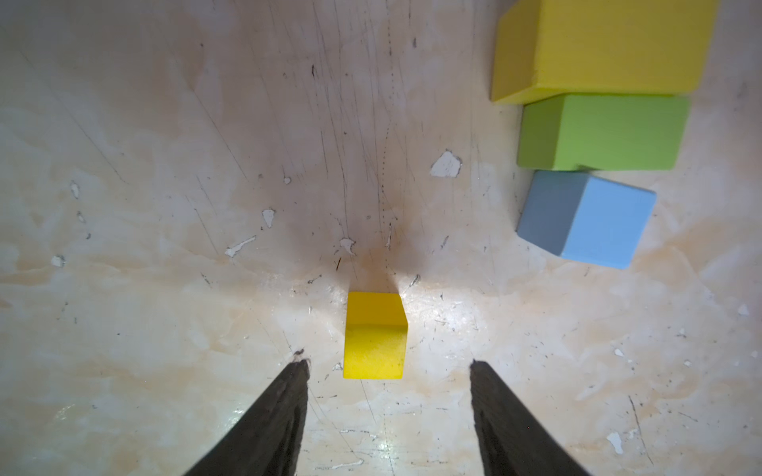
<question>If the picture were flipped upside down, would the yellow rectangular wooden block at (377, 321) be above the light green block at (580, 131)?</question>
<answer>yes</answer>
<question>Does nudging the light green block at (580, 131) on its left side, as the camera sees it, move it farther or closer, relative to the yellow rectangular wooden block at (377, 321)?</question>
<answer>farther</answer>
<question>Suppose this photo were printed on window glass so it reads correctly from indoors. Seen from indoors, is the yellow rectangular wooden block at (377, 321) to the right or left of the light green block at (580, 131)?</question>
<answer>left</answer>
